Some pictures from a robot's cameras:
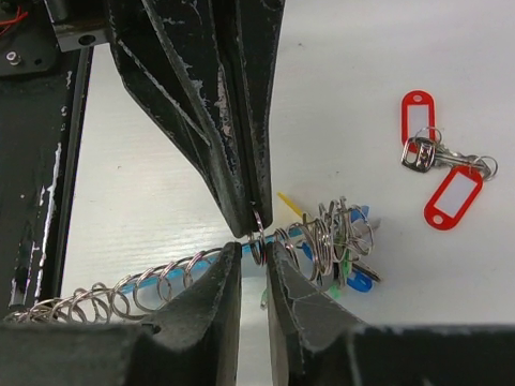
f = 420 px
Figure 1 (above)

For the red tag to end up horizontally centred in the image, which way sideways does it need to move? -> left
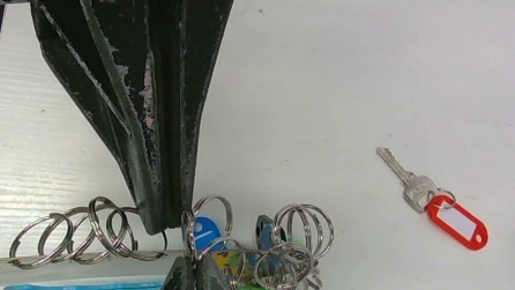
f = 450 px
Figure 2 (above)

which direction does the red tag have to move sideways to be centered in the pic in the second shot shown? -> left
